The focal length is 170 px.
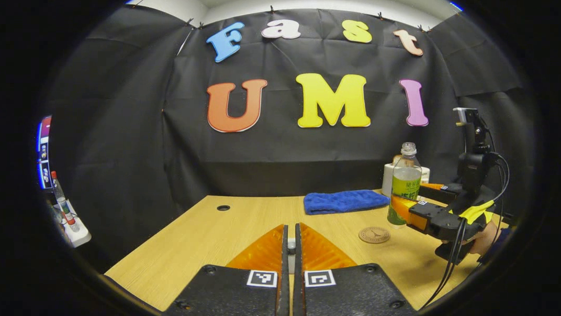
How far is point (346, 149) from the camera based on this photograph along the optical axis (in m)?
0.662

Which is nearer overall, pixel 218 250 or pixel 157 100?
pixel 218 250

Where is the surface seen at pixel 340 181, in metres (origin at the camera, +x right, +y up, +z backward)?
(0.259, -0.115, -0.678)

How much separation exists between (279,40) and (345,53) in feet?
1.169

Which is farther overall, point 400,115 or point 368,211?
point 400,115

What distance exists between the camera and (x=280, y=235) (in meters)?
0.126

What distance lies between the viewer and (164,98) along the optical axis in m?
0.663

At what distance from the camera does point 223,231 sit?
16.41 inches

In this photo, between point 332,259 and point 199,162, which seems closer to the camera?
point 332,259

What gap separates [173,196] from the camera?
0.698 m

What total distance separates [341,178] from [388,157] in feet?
0.823

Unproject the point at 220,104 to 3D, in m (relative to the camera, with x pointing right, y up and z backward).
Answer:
(-0.282, 0.284, -0.709)

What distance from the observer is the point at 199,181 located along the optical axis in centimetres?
73.3

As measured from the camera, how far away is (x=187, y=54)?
68.1 cm

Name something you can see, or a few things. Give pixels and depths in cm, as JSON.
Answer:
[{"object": "bottle", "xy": [404, 188], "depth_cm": 22.9}, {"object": "teapot lid", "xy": [291, 247], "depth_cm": 10.6}, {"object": "wooden table", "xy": [206, 242], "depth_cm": 34.8}, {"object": "round coaster", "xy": [374, 235], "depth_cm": 34.2}, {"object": "blue cloth", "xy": [345, 201], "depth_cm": 55.0}]

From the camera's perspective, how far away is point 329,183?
68.2 cm

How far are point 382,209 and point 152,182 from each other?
3.147ft

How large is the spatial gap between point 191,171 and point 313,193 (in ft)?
1.881
